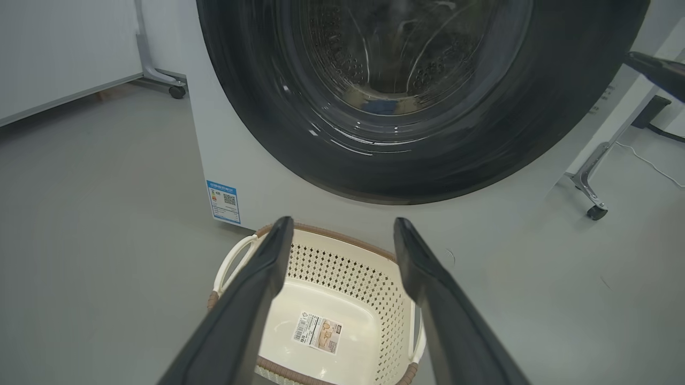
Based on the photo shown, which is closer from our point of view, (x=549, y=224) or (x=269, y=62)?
(x=269, y=62)

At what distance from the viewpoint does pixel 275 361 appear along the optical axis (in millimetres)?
411

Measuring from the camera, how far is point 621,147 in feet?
5.367

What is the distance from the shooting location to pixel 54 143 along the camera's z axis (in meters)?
0.746

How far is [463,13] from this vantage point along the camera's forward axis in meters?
0.300

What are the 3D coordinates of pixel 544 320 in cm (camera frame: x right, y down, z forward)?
(44.5, 29.3, 55.4)

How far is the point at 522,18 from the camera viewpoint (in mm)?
279

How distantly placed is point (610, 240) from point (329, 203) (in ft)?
3.234

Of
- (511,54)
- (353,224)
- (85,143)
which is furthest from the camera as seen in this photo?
(85,143)

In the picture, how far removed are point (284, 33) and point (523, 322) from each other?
0.707 m

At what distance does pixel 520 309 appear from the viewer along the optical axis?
0.568 meters

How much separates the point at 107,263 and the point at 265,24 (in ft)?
1.750

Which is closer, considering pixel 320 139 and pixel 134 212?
pixel 320 139

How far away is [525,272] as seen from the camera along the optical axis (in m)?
0.653

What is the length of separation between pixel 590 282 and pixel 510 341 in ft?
1.192

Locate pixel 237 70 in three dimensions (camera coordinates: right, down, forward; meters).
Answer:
(-0.140, -0.157, 0.350)

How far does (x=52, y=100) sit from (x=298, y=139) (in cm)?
97.3

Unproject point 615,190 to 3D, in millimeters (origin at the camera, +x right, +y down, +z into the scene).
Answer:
(1241, 14, 1126)

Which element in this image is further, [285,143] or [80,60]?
[80,60]

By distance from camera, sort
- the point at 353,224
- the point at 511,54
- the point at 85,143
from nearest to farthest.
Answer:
the point at 511,54
the point at 353,224
the point at 85,143

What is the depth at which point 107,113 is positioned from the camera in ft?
3.027

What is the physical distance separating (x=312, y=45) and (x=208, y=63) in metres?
0.152

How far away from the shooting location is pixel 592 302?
61.4 centimetres
